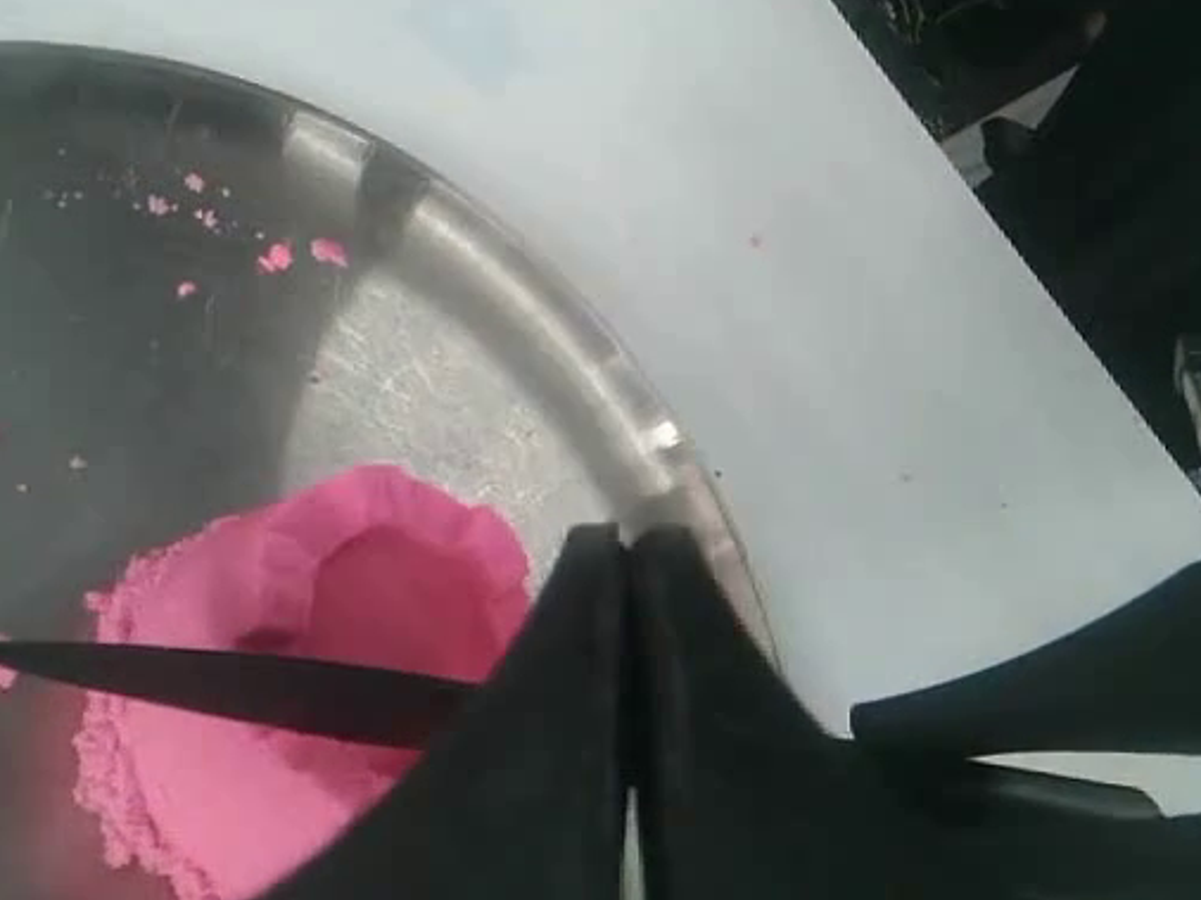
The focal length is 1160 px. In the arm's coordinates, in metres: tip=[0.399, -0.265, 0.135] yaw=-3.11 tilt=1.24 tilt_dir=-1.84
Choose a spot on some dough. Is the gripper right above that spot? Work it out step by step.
Dough: pixel (252, 780)
Where the gripper would land: (184, 868)
Offset right in the picture ≈ 0.002 m
Offset up in the picture ≈ 0.010 m
Picture right, in the arm's axes = (cos(yaw), sin(yaw)) = (cos(-3.11), sin(-3.11)) = (-1.000, -0.032)
Picture up, in the arm's axes = (-sin(yaw), cos(yaw)) = (0.032, -1.000)
Move = offset right × picture right + offset up × picture up = 0.002 × (-1.000, -0.032) + 0.010 × (0.032, -1.000) = (-0.002, -0.010) m
Target = tip + move = (0.399, -0.265) + (-0.002, -0.010) = (0.397, -0.275) m
Distance to move = √((-0.002)² + (-0.010)²) = 0.010 m
Lined up (within 0.02 m)? 0.010 < 0.02, so yes
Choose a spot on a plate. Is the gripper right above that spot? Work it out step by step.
Plate: pixel (475, 269)
Where the gripper would land: (184, 868)
Offset right in the picture ≈ 0.034 m
Offset up in the picture ≈ 0.145 m
Picture right, in the arm's axes = (cos(yaw), sin(yaw)) = (cos(-3.11), sin(-3.11)) = (-1.000, -0.032)
Picture up, in the arm's axes = (-sin(yaw), cos(yaw)) = (0.032, -1.000)
Move = offset right × picture right + offset up × picture up = 0.034 × (-1.000, -0.032) + 0.145 × (0.032, -1.000) = (-0.029, -0.146) m
Target = tip + move = (0.399, -0.265) + (-0.029, -0.146) = (0.370, -0.411) m
Distance to move = √((-0.029)² + (-0.146)²) = 0.149 m
Lined up (within 0.02 m)? 0.149 ≥ 0.02, so no
